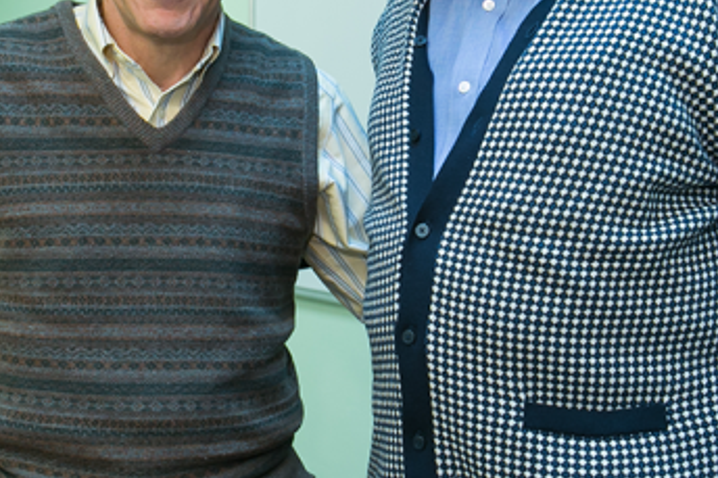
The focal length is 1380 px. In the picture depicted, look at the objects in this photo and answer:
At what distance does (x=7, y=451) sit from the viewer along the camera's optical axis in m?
1.50

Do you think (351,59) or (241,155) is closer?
(241,155)

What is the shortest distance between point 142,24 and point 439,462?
0.57m

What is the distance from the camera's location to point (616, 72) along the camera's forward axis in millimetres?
1185

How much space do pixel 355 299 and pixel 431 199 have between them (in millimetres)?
455

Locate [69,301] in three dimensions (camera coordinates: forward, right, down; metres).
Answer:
(1.47, -0.31, 0.07)

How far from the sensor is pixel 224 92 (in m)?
1.56

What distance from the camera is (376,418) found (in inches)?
55.1

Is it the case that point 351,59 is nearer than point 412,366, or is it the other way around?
point 412,366

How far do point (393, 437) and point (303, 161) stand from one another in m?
0.37

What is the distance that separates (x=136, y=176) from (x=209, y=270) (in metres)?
0.13

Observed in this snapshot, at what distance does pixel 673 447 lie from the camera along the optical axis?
1194 mm

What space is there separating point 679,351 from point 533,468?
0.16m

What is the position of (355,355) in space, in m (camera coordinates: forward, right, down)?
(3.19, -0.01, 0.27)

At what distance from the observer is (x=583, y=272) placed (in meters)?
1.20

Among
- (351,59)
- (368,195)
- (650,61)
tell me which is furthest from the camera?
(351,59)

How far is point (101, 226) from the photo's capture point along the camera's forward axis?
58.2 inches

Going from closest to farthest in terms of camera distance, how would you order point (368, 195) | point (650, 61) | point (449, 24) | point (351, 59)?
point (650, 61) → point (449, 24) → point (368, 195) → point (351, 59)

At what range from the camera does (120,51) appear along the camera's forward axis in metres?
1.52

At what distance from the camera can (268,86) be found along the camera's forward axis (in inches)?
62.6

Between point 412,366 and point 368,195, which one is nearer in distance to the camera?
point 412,366

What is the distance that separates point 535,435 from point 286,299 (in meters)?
0.46

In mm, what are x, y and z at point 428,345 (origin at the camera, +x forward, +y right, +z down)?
(1277, 64, 97)
